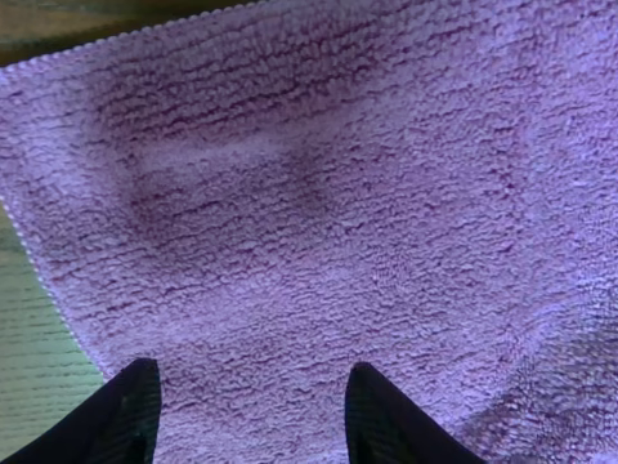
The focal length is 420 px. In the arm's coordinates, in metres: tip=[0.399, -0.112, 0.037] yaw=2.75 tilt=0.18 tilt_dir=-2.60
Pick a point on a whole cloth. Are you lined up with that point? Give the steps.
Whole cloth: pixel (322, 184)
Going straight down, the gripper lands at: (232, 292)
Offset right in the image ≈ 0.029 m
Offset up in the image ≈ 0.036 m
Image right, in the arm's axes = (cos(yaw), sin(yaw)) = (cos(2.75), sin(2.75)) = (-0.924, 0.382)
Image up, in the arm's axes = (-sin(yaw), cos(yaw)) = (-0.382, -0.924)
Move = offset right * image right + offset up * image up = 0.029 * (-0.924, 0.382) + 0.036 * (-0.382, -0.924) = (-0.041, -0.022) m
Target = tip + move = (0.399, -0.112) + (-0.041, -0.022) = (0.358, -0.134) m
Distance to move = sqrt((-0.041)^2 + (-0.022)^2) = 0.047 m
Lined up (within 0.02 m)? 0.047 >= 0.02, so no
